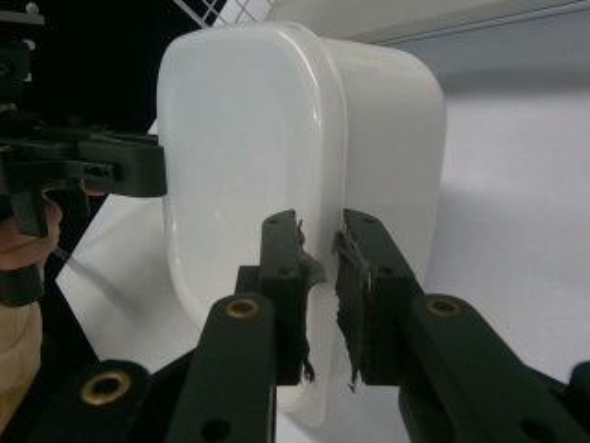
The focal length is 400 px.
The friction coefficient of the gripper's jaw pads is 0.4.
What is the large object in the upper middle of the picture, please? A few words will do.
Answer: A white plastic container
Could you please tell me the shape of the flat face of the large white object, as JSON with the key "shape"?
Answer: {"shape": "rounded rectangle"}
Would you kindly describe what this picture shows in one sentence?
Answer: A dark gripper with worn, torn padding on its jaws is at the edge of a white plastic container tipped on its side over a pale surface, with another dark gripper and part of a hand at the left.
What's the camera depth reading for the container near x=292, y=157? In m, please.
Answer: 0.108
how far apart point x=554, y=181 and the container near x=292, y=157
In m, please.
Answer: 0.113
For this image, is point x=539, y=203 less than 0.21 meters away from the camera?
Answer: yep
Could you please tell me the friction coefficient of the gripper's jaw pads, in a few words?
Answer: 0.4
